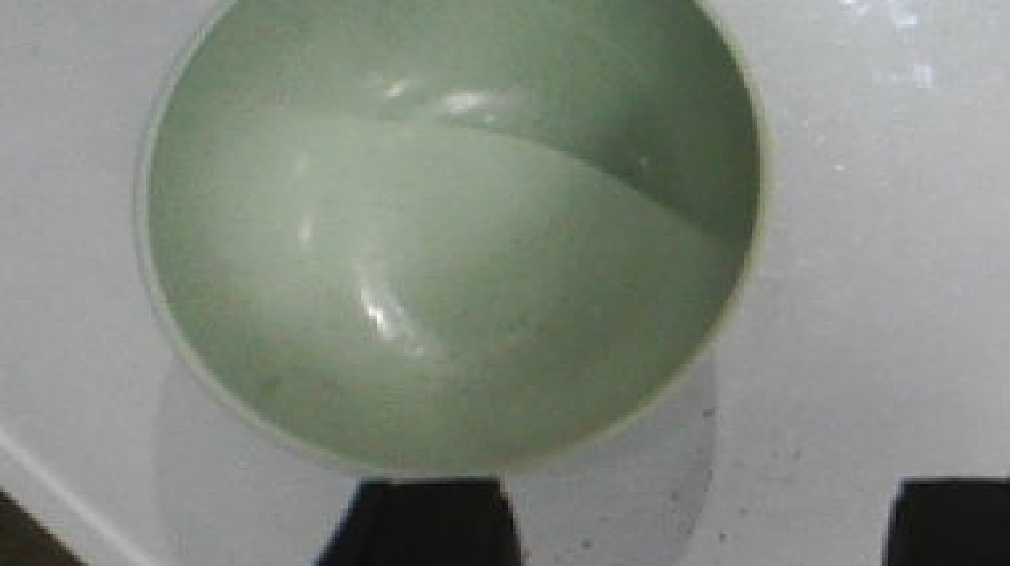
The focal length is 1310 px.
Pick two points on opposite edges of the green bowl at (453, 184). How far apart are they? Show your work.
True size ≈ 12.9 cm
Opposite edges: (139, 188), (761, 188)
Size in the image = 761 - 139 = 622 px
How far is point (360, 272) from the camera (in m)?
0.317
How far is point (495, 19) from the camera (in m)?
0.318
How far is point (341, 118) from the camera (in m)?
0.318
